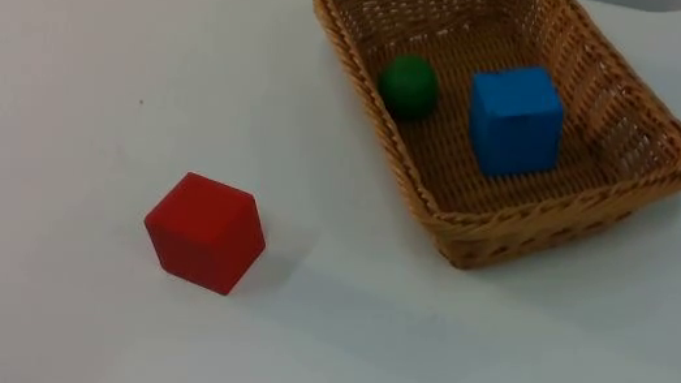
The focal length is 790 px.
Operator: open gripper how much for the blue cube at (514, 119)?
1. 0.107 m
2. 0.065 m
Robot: 2.
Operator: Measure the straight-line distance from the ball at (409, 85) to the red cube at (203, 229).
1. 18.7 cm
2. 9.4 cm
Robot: 1.
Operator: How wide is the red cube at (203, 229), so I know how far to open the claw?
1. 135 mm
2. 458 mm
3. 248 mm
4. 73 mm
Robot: 4.
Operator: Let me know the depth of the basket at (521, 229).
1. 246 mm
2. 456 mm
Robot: 2.
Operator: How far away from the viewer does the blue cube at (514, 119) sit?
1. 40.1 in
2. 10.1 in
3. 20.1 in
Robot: 3.
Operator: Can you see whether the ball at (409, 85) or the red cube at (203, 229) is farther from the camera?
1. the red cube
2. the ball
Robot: 2.
